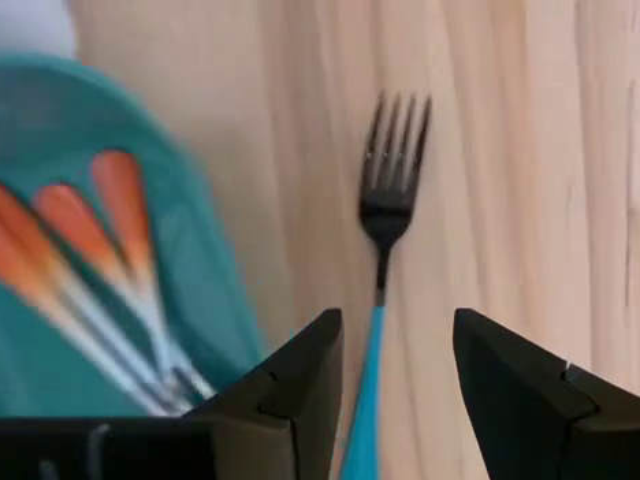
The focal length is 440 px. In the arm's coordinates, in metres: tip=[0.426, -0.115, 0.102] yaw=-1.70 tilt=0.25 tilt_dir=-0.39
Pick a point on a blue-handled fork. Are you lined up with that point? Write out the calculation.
Blue-handled fork: at (391, 168)
Where the gripper would land: (371, 263)
Offset right in the picture: about 0.009 m
Offset up in the picture: about 0.045 m
Picture right, in the arm's axes = (cos(yaw), sin(yaw)) = (cos(-1.70), sin(-1.70)) = (-0.129, -0.992)
Picture up, in the arm's axes = (-sin(yaw), cos(yaw)) = (0.992, -0.129)
Move = offset right * picture right + offset up * picture up = 0.009 * (-0.129, -0.992) + 0.045 * (0.992, -0.129) = (0.043, -0.015) m
Goal = tip + move = (0.426, -0.115) + (0.043, -0.015) = (0.469, -0.130) m
Distance to move = sqrt(0.043^2 + (-0.015)^2) = 0.046 m
Lined up (within 0.02 m)? 0.046 >= 0.02, so no
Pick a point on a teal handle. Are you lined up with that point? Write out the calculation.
Teal handle: at (361, 451)
Where the gripper would land: (371, 263)
Offset right in the picture: about -0.004 m
Offset up in the picture: about -0.097 m
Picture right, in the arm's axes = (cos(yaw), sin(yaw)) = (cos(-1.70), sin(-1.70)) = (-0.129, -0.992)
Picture up, in the arm's axes = (-sin(yaw), cos(yaw)) = (0.992, -0.129)
Move = offset right * picture right + offset up * picture up = -0.004 * (-0.129, -0.992) + (-0.097) * (0.992, -0.129) = (-0.096, 0.016) m
Goal = tip + move = (0.426, -0.115) + (-0.096, 0.016) = (0.330, -0.099) m
Distance to move = sqrt((-0.096)^2 + 0.016^2) = 0.097 m
Lined up (within 0.02 m)? 0.097 >= 0.02, so no
